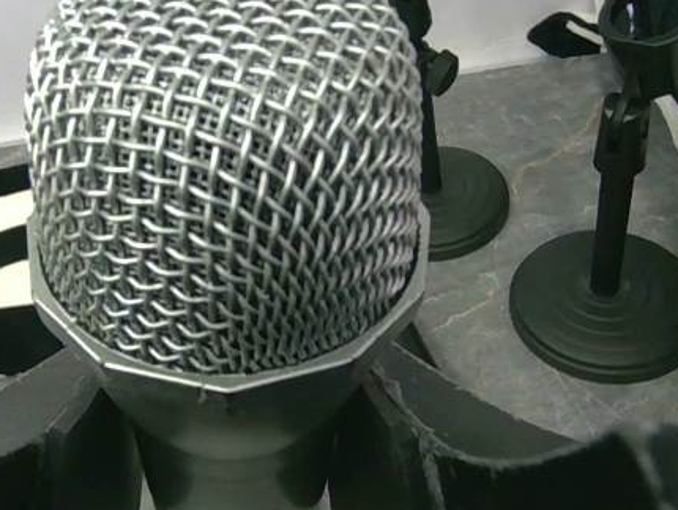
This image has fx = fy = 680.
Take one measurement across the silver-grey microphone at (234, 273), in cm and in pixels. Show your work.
Actual size ≈ 4.8 cm
Opposite edges: (32, 279), (424, 269)
Apparent size = √((424 − 32)² + (279 − 269)²) = 392 px
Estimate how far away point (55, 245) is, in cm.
7.8
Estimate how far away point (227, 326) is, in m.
0.073
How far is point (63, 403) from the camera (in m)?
0.085
